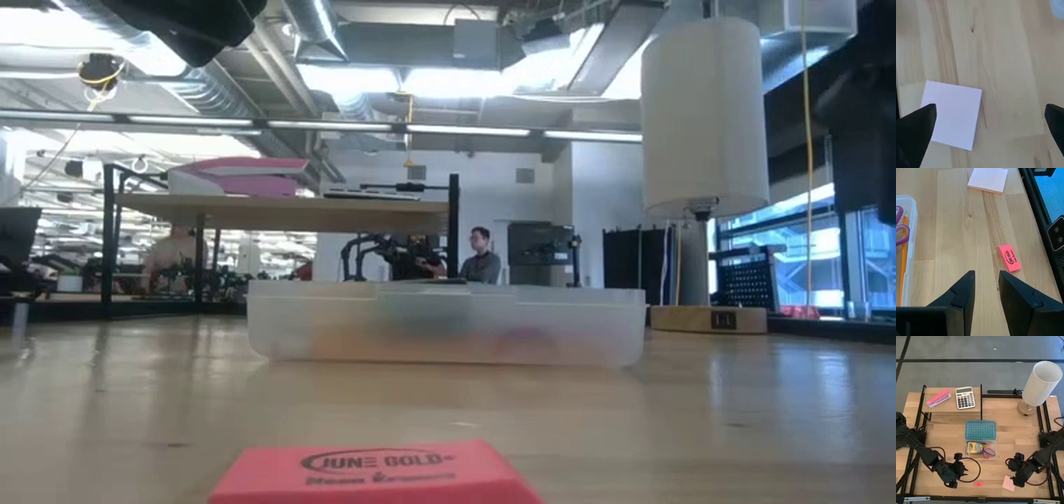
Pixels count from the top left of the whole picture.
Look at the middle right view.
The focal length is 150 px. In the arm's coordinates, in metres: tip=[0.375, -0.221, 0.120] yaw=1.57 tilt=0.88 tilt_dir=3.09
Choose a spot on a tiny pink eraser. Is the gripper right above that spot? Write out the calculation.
Tiny pink eraser: at (1009, 258)
Going straight down, the gripper lands at: (975, 309)
Offset right in the picture ≈ 0.055 m
Offset up in the picture ≈ 0.077 m
Picture right, in the arm's axes = (cos(yaw), sin(yaw)) = (cos(1.57), sin(1.57)) = (0.001, 1.000)
Picture up, in the arm's axes = (-sin(yaw), cos(yaw)) = (-1.000, 0.001)
Move = offset right · picture right + offset up · picture up = 0.055 · (0.001, 1.000) + 0.077 · (-1.000, 0.001) = (-0.077, 0.055) m
Goal = tip + move = (0.375, -0.221) + (-0.077, 0.055) = (0.298, -0.166) m
Distance to move = √((-0.077)² + 0.055²) = 0.095 m
Lined up (within 0.02 m)? 0.095 ≥ 0.02, so no
